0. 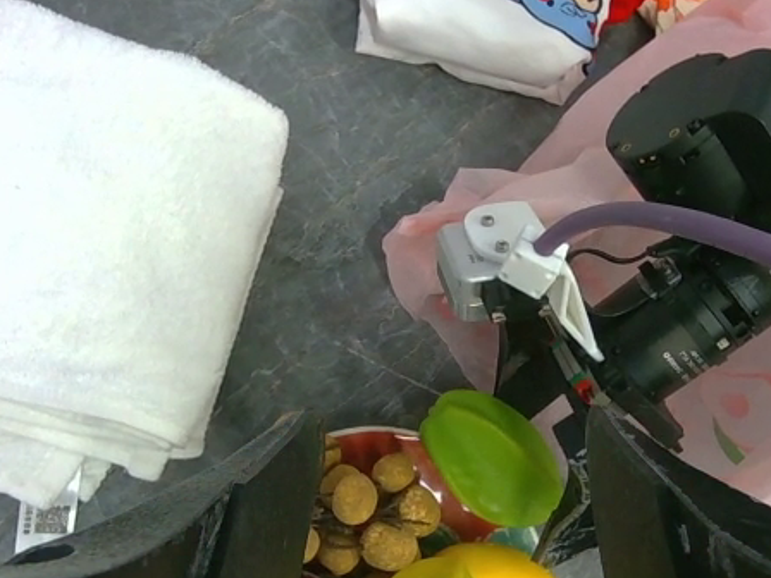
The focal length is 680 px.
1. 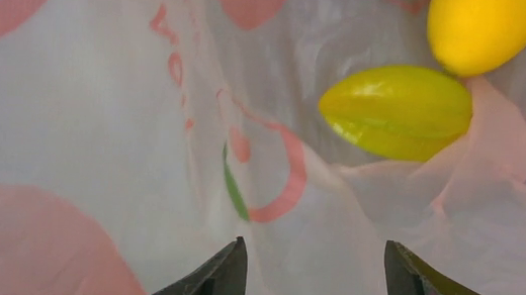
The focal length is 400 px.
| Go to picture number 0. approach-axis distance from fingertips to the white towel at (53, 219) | 17.6 cm |
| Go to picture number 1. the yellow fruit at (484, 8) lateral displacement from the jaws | right 9.2 cm |
